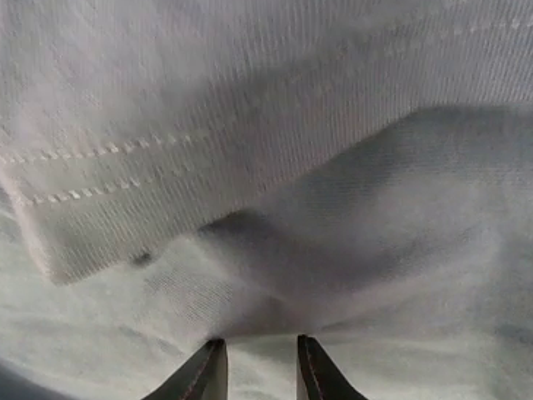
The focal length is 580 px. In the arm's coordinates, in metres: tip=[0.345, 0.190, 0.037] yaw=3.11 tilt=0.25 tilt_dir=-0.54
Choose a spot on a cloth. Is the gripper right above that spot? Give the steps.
Cloth: at (440, 146)
Spot straight below the gripper: (268, 326)
Offset right in the picture ≈ 0.034 m
Offset up in the picture ≈ 0.058 m
Picture right, in the arm's axes = (cos(yaw), sin(yaw)) = (cos(3.11), sin(3.11)) = (-1.000, 0.032)
Picture up, in the arm's axes = (-sin(yaw), cos(yaw)) = (-0.032, -1.000)
Move = offset right × picture right + offset up × picture up = 0.034 × (-1.000, 0.032) + 0.058 × (-0.032, -1.000) = (-0.036, -0.057) m
Target = tip + move = (0.345, 0.190) + (-0.036, -0.057) = (0.309, 0.133) m
Length of the move = √((-0.036)² + (-0.057)²) = 0.067 m
Lined up (within 0.02 m)? 0.067 ≥ 0.02, so no
